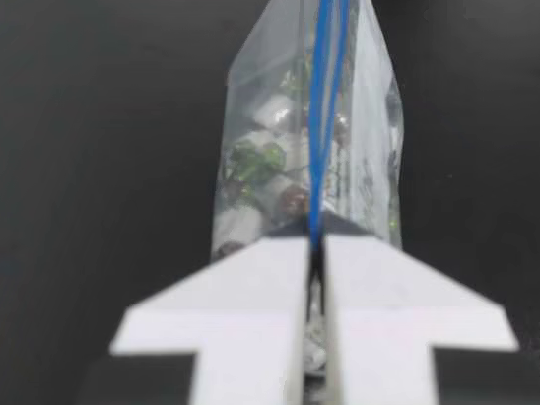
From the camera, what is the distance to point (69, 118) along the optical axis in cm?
33.8

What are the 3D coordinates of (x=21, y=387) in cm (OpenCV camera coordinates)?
(-10.0, 7.4, 25.9)

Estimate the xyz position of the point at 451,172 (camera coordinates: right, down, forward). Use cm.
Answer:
(9.1, -1.5, 31.2)

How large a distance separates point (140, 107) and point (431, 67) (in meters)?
0.164

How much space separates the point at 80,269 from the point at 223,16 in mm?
181

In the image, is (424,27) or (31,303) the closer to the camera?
(31,303)

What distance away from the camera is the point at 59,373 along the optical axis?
26.1 centimetres

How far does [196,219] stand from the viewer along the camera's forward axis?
0.301 m

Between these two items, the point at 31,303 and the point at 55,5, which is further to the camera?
the point at 55,5

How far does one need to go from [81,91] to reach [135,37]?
0.049 m

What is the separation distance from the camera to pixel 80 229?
300 mm

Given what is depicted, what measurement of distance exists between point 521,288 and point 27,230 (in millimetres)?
228

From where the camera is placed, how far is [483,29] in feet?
1.220

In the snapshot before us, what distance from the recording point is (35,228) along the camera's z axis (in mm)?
301

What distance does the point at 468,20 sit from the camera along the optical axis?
1.235 feet

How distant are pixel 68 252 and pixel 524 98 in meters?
0.251

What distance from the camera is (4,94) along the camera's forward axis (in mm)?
350

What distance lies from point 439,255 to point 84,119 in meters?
0.196

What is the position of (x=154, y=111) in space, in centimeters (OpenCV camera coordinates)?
(-6.2, -4.9, 34.0)

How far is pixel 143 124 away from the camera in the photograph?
1.099ft

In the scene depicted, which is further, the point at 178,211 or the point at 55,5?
the point at 55,5
